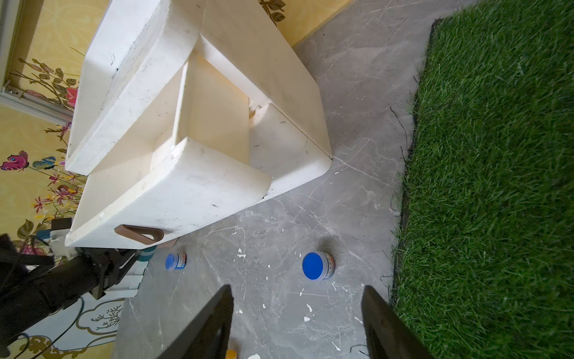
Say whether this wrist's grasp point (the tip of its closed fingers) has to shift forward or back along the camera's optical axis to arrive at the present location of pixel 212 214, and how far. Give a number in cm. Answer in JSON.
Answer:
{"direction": "forward", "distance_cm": 9.3}

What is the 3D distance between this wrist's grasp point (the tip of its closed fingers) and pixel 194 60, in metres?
0.170

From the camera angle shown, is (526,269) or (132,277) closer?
(526,269)

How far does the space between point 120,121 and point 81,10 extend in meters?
0.438

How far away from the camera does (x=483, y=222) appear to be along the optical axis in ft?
0.630

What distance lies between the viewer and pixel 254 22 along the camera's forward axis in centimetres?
24.5

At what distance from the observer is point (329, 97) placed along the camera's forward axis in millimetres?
373

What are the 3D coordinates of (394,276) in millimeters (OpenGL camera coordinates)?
(114, -100, -226)

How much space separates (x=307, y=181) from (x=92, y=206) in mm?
297

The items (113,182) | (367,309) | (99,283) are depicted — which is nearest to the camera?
(367,309)

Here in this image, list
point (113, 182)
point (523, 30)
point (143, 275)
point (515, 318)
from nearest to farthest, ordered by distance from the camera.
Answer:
point (515, 318) → point (523, 30) → point (113, 182) → point (143, 275)

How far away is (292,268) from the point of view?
0.997ft

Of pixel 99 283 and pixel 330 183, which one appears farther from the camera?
pixel 99 283

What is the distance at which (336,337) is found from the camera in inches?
9.61

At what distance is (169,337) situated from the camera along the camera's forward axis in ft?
1.312

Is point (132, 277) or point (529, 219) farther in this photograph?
point (132, 277)

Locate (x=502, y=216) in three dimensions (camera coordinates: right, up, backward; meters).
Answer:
(0.196, -0.031, -0.187)

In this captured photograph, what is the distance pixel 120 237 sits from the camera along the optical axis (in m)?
0.221

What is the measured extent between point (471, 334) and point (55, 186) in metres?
0.876

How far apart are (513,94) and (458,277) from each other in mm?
187

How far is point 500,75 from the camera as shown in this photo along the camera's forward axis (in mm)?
223

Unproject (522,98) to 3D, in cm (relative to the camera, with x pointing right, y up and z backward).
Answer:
(23.5, 7.8, -20.5)

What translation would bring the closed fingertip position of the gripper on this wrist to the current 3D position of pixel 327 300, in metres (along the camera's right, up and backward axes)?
(0.046, -0.096, -0.168)

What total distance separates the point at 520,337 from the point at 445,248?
0.241ft

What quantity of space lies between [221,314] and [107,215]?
6.47 inches

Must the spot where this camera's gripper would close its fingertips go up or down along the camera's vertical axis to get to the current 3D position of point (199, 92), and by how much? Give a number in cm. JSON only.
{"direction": "up", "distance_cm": 11.3}

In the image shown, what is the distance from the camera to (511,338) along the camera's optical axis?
162 mm
